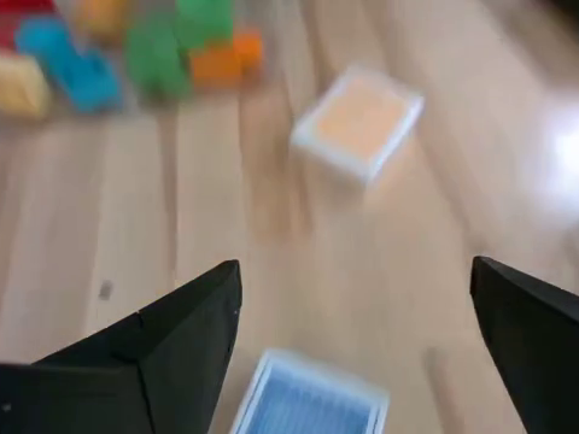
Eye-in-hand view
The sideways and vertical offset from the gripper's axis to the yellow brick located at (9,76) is 21.6 cm to the left and 5.0 cm up.
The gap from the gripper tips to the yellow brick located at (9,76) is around 27.9 cm.
